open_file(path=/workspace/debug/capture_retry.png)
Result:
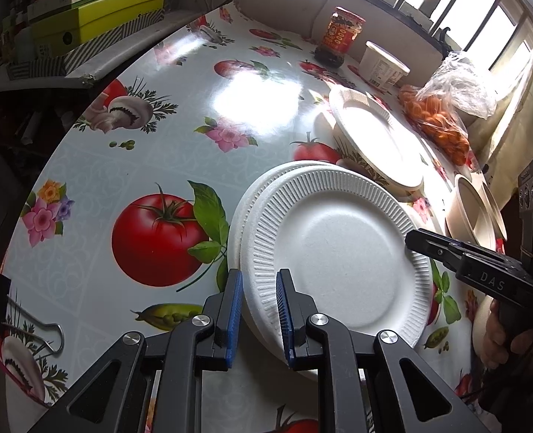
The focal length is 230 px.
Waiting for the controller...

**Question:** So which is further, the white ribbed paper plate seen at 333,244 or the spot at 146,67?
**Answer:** the spot at 146,67

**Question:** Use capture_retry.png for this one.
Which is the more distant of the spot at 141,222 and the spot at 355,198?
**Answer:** the spot at 355,198

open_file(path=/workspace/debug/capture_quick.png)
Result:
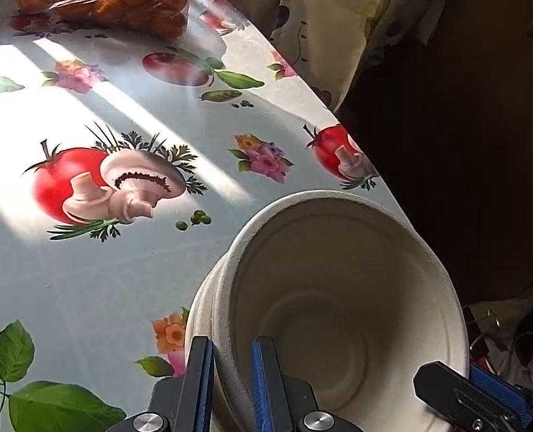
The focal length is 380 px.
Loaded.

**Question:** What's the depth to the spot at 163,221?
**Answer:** approx. 227 mm

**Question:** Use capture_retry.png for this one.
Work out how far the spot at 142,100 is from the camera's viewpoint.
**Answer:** approx. 195 mm

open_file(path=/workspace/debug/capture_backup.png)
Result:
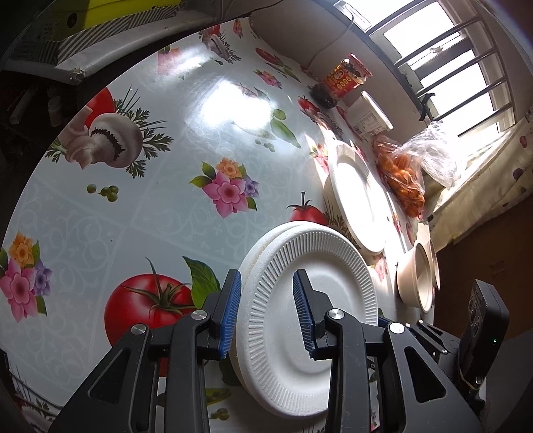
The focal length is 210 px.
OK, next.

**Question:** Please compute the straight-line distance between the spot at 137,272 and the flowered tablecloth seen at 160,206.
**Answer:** approx. 48 mm

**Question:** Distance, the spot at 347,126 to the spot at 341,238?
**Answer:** approx. 361 mm

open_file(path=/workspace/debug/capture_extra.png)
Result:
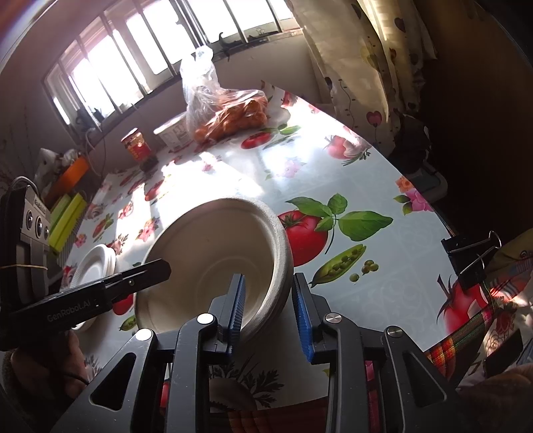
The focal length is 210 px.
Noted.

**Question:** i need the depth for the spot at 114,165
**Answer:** approx. 697 mm

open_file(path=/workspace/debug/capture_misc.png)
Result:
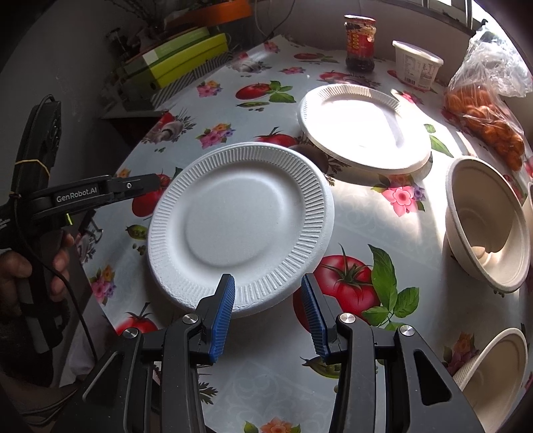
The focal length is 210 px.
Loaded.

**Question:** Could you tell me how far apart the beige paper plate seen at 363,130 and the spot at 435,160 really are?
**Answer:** approx. 102 mm

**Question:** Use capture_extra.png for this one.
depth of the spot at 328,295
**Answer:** approx. 148 mm

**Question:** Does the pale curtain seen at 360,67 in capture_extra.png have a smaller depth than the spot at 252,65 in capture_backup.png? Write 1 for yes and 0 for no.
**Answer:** 0

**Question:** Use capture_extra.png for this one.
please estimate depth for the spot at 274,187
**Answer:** approx. 258 mm

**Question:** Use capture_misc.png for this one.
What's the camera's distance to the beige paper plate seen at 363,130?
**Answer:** approx. 218 mm

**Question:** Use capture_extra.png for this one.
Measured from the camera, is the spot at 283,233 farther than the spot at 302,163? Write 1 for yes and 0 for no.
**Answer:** 0

